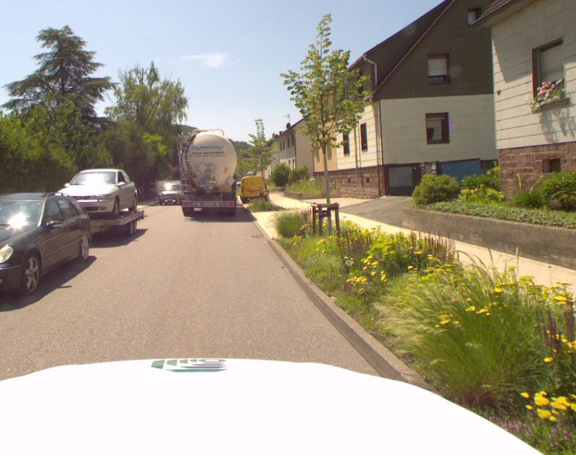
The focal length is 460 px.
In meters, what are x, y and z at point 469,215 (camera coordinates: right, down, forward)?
(3.58, -0.30, 10.71)

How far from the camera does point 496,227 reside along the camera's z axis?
967cm

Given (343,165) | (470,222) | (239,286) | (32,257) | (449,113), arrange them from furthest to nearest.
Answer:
1. (343,165)
2. (449,113)
3. (470,222)
4. (239,286)
5. (32,257)

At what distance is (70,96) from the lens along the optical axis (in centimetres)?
3426

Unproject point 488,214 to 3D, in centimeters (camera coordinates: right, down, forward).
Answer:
(372, -29, 1009)

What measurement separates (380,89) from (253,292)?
18516 millimetres

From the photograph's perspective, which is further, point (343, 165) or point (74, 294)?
point (343, 165)

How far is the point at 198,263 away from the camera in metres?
8.90

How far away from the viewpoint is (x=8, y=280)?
5663 millimetres

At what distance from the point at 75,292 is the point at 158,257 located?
3257 mm

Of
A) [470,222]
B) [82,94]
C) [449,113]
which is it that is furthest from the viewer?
[82,94]

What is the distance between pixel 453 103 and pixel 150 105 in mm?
38912

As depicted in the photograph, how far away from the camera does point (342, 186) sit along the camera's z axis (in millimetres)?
31940

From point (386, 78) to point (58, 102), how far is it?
31.0 meters

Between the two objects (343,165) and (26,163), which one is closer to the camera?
(26,163)

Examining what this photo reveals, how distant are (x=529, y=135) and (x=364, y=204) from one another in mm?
9587

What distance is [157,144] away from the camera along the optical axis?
131 ft

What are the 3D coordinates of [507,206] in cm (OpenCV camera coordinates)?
(424, -48, 1059)

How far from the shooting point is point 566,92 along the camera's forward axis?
38.6ft

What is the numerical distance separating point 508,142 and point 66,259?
11992 mm

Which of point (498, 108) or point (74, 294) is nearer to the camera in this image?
point (74, 294)

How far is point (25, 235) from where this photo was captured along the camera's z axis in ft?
20.0

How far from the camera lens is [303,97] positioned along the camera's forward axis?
9.98 m
